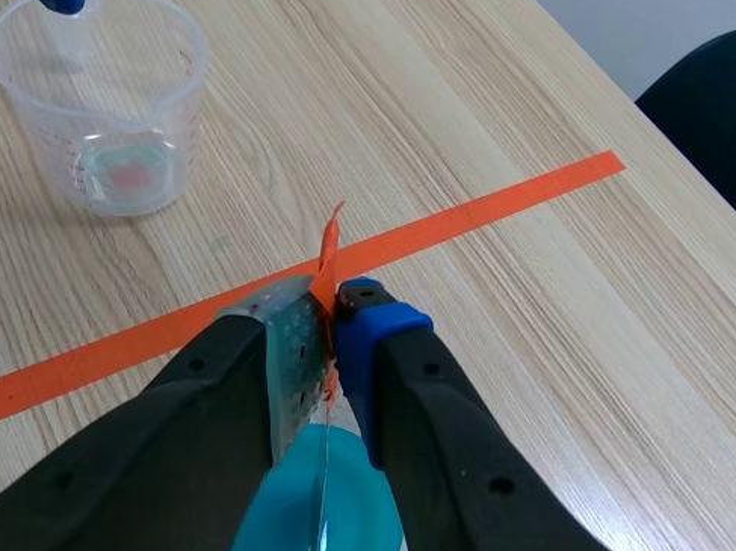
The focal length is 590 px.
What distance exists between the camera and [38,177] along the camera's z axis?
1.091ft

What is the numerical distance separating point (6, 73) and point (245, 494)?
0.247 metres

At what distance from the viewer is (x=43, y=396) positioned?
273 millimetres

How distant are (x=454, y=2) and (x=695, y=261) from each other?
29.0 centimetres

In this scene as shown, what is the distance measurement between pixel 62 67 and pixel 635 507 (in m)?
0.385

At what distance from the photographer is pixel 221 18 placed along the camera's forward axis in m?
0.432

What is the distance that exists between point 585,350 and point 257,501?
0.687 feet

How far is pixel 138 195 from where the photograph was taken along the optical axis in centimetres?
31.1

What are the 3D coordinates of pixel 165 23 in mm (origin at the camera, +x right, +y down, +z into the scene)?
(-102, -128, 303)

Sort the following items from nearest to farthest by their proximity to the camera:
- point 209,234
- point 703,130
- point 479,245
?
point 209,234, point 479,245, point 703,130

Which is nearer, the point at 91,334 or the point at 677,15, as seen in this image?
the point at 91,334

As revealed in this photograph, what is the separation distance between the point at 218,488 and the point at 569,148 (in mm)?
412

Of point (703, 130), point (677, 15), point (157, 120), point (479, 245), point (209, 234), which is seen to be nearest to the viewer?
point (157, 120)

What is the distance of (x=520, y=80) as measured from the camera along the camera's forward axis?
1.541ft

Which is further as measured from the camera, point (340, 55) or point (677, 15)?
point (677, 15)

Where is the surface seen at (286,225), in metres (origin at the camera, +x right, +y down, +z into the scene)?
(-0.048, -0.029, 0.352)

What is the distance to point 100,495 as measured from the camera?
0.063 metres

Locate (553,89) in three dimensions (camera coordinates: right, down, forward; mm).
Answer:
(150, -149, 473)

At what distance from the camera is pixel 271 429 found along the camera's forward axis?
4.28 inches

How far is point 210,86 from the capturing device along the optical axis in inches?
15.57

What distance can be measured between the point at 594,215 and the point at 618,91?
0.484 ft

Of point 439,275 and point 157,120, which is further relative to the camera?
point 439,275

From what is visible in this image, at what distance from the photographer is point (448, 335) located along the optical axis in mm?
337
